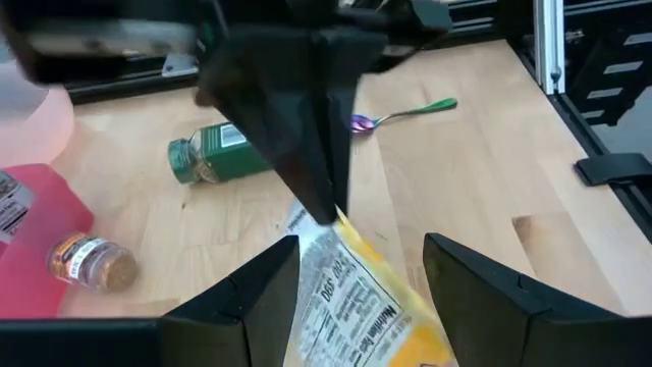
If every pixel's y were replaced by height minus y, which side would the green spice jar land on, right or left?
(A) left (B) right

A

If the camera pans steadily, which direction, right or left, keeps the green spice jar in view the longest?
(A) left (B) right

A

